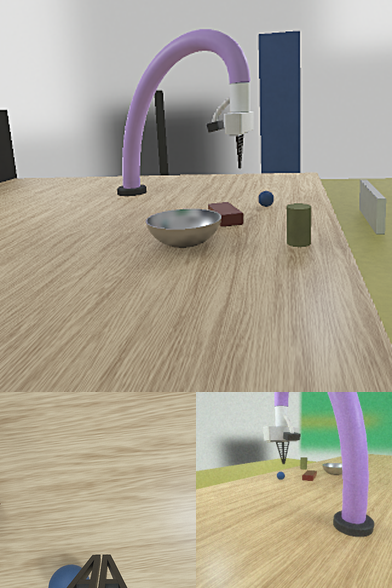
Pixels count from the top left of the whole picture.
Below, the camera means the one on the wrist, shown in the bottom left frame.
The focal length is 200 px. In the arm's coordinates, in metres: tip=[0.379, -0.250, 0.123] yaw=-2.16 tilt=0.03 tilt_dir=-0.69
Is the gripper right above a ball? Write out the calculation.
Ball: at (64, 576)
Going straight down, the gripper lands at: (108, 507)
Error right in the picture ~ -0.041 m
Error up in the picture ~ -0.055 m
Picture right, in the arm's axes = (cos(yaw), sin(yaw)) = (cos(-2.16), sin(-2.16)) = (-0.556, -0.831)
Picture up, in the arm's axes = (-sin(yaw), cos(yaw)) = (0.831, -0.556)
Move = error right * picture right + error up * picture up = -0.041 * (-0.556, -0.831) + (-0.055) * (0.831, -0.556) = (-0.023, 0.065) m
Goal = tip + move = (0.379, -0.250) + (-0.023, 0.065) = (0.356, -0.185) m
Length of the move = sqrt((-0.023)**2 + 0.065**2) = 0.069 m
Lined up (within 0.02 m)? 0.069 >= 0.02, so no
